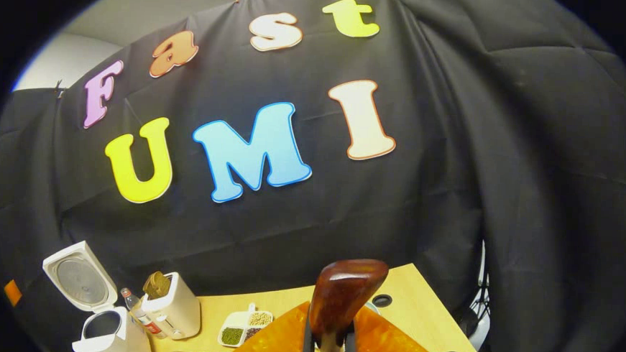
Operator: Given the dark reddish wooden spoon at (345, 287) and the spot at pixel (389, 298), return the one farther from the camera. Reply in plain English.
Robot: The more distant is the spot at pixel (389, 298).
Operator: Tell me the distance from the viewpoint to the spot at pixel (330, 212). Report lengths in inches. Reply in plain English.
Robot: It's 29.1 inches away.
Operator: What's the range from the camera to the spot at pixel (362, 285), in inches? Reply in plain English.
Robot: Looks like 2.9 inches.
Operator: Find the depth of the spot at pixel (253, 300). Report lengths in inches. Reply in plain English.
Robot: Roughly 24.3 inches.
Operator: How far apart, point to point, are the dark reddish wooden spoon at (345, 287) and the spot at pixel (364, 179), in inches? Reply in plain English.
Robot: Somewhere around 26.6 inches.
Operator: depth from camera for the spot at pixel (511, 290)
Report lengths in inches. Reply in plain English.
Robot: I'd estimate 16.3 inches.
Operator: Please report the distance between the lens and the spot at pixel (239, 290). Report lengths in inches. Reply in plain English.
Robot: About 29.1 inches from the camera.
